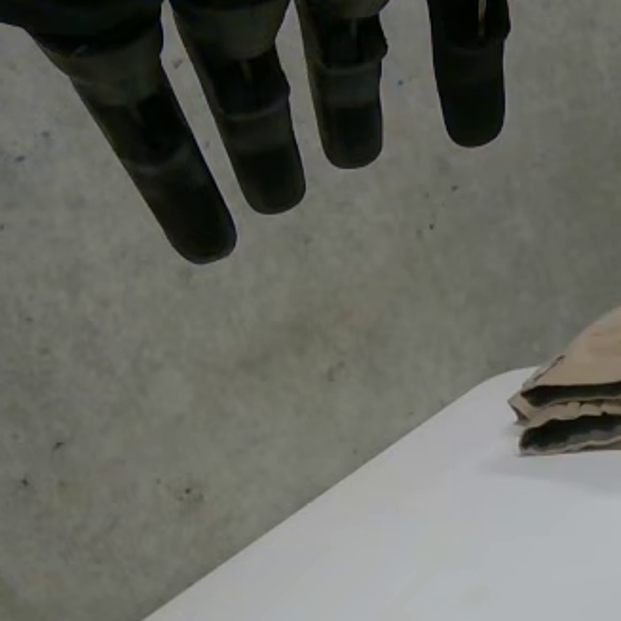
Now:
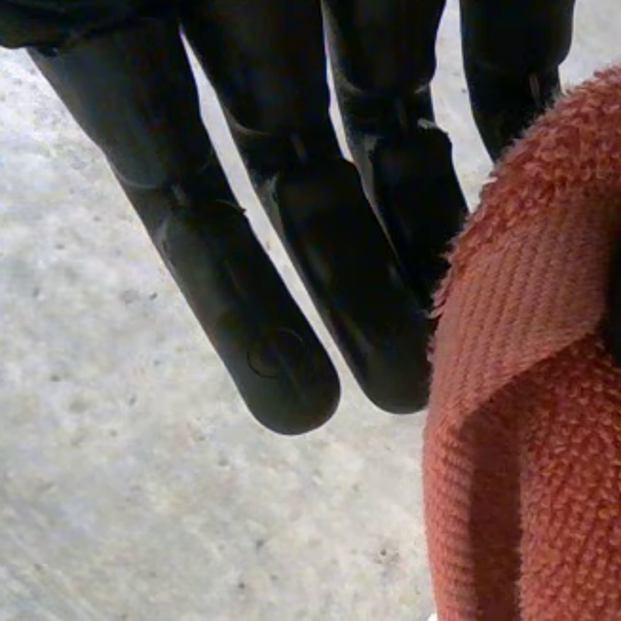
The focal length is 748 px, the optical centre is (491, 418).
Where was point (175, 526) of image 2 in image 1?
out of view
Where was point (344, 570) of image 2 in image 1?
[141, 497]
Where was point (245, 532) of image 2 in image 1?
[46, 429]
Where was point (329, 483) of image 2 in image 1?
[152, 406]
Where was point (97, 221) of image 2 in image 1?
out of view
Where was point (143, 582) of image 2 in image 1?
out of view
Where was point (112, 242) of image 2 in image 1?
out of view
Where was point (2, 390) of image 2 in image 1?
out of view
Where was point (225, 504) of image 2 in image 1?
[32, 393]
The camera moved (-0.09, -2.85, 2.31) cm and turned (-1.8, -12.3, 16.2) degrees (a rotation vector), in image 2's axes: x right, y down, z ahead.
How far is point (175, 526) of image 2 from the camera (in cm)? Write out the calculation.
In image 1: out of view, so can't triangulate
Depth by eye ≈ 62.3 cm
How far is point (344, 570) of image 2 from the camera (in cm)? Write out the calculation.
In image 1: (141, 497)
Lens distortion: small
Corrected for the turn = (141, 497) rotated by (1.8, 12.3, -16.2) degrees = (350, 535)
Shift in y = 535 - 570 = -35 px
Pixels from centre = 535 - 418 = 117 px
Depth = (focal length · move down - pixels from centre · move ahead) / shift = (748 · (-2.85) - 117 · 2.31) / (-35) = (-2131.8 - 270.27) / (-35) = -2402.07 / (-35) = 68.6 cm
